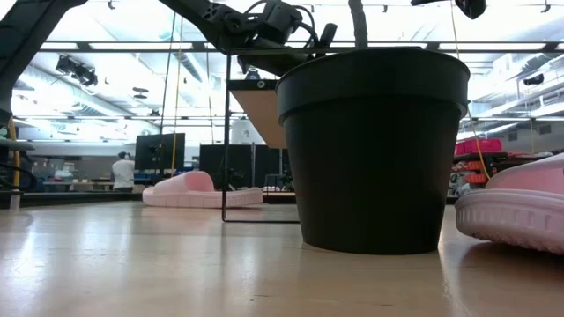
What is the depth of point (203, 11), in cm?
49.0
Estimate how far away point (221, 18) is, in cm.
48.8
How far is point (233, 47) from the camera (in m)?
0.512
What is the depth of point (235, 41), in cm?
49.4
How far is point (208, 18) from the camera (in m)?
0.485
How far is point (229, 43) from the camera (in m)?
0.501
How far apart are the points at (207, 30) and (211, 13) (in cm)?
2.9
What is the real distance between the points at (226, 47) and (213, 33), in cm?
3.1
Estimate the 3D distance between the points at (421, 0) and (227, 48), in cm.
34.1
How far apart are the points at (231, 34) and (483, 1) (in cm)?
42.6
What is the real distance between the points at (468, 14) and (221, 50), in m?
0.445
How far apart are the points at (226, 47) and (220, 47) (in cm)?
1.8
